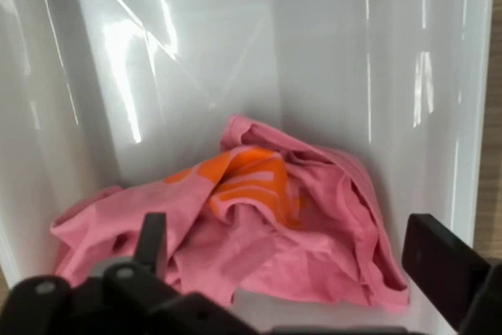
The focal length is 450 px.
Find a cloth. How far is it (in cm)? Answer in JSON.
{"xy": [275, 230], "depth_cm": 29.3}
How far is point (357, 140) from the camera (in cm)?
31.6
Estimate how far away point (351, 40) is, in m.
0.289
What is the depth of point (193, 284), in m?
0.270
